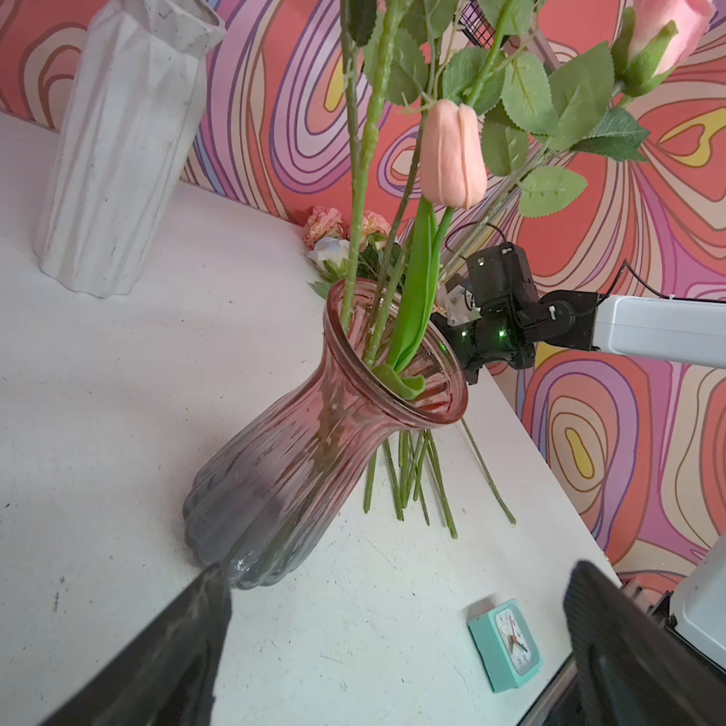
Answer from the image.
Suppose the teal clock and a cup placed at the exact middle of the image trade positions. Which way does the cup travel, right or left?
right
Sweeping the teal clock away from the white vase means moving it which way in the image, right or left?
right
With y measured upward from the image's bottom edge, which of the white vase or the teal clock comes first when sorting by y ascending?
the teal clock
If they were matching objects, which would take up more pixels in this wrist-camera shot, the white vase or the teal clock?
the white vase
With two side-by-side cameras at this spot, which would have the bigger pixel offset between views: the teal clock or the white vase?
the white vase
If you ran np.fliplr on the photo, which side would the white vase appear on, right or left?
right
